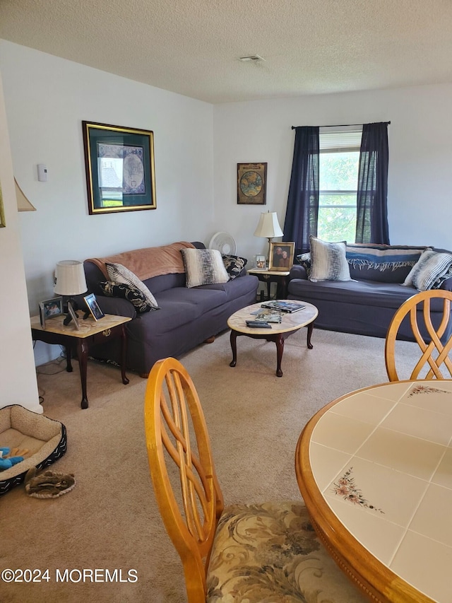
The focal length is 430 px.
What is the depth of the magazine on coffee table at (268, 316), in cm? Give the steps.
Edges: (251, 312), (281, 318)
Physical size: about 26.5 cm
Size in the image = sqrt((281 - 251)^2 + (318 - 312)^2) = 31 px
Distance from the camera = focal length * physical size / size in the image = 430 * 26.5 / 31 = 367.6 cm
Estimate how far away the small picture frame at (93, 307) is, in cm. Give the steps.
Edges: (87, 294), (100, 319)
Physical size: about 20.5 cm
Size in the image = sqrt((100 - 87)^2 + (319 - 294)^2) = 28 px
Distance from the camera = focal length * physical size / size in the image = 430 * 20.5 / 28 = 314.8 cm
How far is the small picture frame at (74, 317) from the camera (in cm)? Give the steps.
Edges: (68, 301), (79, 329)
Physical size: about 20.8 cm
Size in the image = sqrt((79 - 68)^2 + (329 - 301)^2) = 30 px
Distance from the camera = focal length * physical size / size in the image = 430 * 20.8 / 30 = 298.1 cm
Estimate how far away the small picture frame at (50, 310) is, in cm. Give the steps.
Edges: (61, 297), (41, 324)
Physical size: about 24.4 cm
Size in the image = sqrt((61 - 41)^2 + (324 - 297)^2) = 34 px
Distance from the camera = focal length * physical size / size in the image = 430 * 24.4 / 34 = 308.6 cm
